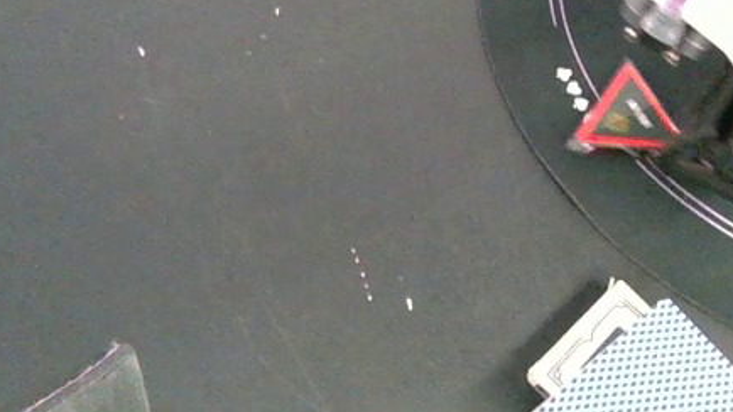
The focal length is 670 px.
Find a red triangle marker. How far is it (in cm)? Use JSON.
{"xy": [630, 119], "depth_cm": 34.6}
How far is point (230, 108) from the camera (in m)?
0.38
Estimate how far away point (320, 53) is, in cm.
40.1
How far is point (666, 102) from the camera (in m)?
0.39
